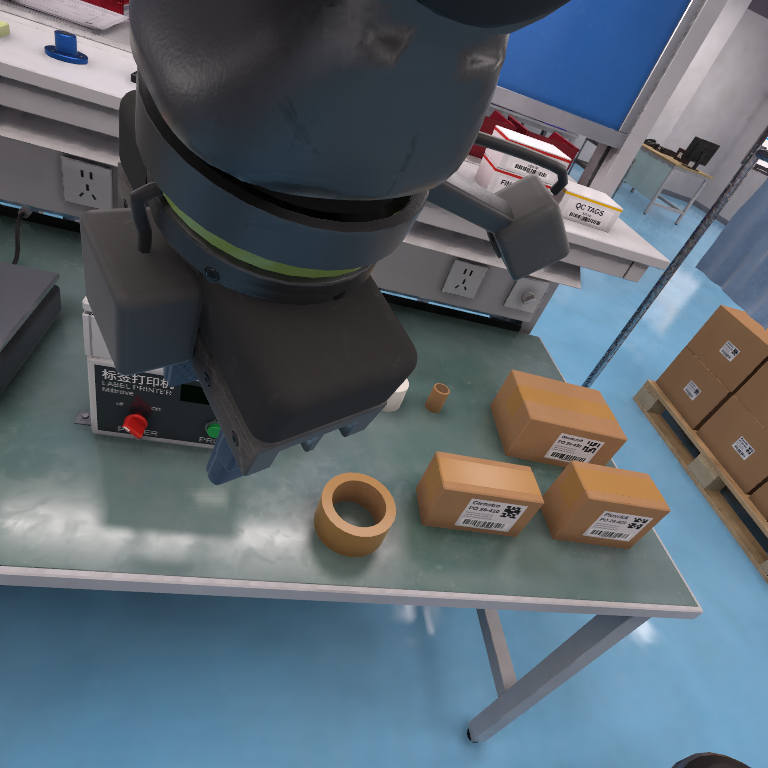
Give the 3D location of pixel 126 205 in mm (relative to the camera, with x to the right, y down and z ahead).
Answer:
(-87, -60, 167)

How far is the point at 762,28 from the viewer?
809.2cm

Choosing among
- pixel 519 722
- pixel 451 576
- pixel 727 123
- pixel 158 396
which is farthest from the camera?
pixel 727 123

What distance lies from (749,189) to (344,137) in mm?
11369

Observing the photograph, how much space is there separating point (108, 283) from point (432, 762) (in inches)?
55.32

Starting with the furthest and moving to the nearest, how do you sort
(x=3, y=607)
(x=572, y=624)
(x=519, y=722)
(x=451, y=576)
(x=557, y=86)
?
1. (x=572, y=624)
2. (x=519, y=722)
3. (x=3, y=607)
4. (x=557, y=86)
5. (x=451, y=576)

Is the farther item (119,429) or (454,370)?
(454,370)

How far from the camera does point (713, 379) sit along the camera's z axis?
243.5cm

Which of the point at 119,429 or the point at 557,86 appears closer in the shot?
the point at 119,429

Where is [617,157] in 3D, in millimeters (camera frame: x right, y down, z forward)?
(500, -485, 1062)

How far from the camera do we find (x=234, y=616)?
1.280 m

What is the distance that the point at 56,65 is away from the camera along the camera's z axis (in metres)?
0.708

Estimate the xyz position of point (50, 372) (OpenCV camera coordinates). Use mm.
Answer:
(-494, -17, 735)

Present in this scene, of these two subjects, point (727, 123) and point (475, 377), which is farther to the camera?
point (727, 123)

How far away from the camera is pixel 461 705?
128.7cm

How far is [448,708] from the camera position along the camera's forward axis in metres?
1.272

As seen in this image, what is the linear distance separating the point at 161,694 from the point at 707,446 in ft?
8.113

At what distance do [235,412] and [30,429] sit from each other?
669mm

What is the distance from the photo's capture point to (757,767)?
140.9cm

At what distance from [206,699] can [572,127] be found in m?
1.476

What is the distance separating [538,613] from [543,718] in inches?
11.91

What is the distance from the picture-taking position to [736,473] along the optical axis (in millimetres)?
2250

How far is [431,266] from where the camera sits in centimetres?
114.6
